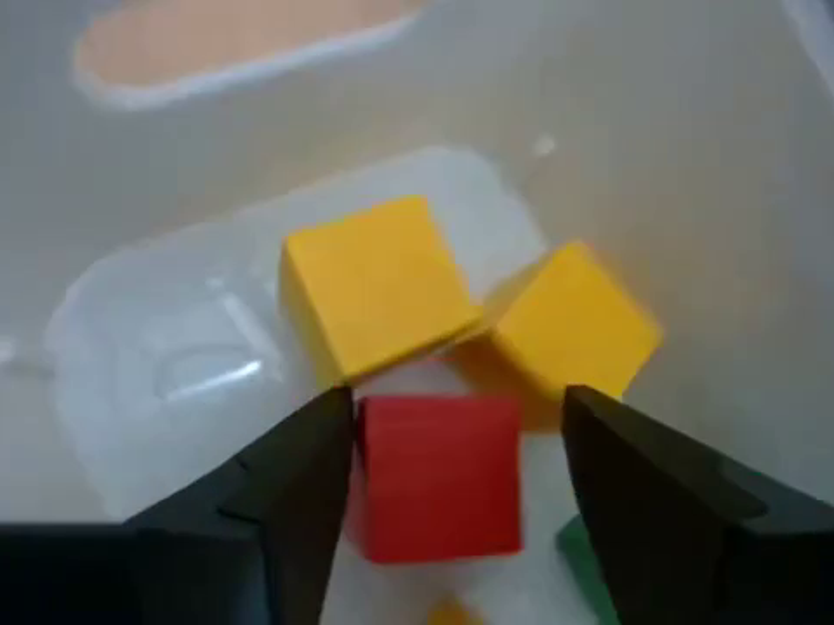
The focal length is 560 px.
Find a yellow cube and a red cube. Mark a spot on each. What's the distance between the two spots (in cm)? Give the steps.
Yellow cube: pixel (374, 294), depth ≈ 10.5 cm
Red cube: pixel (436, 471), depth ≈ 9.9 cm
Difference in the image plane ≈ 3.3 cm
Depth difference = 10.5 − 9.9 = 0.6 cm
Total distance = √(difference in the image plane² + depth difference²) = √(3.3² + 0.6²) = 3.4 cm
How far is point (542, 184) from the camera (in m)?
0.152
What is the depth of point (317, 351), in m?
0.111
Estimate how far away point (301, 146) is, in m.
0.144
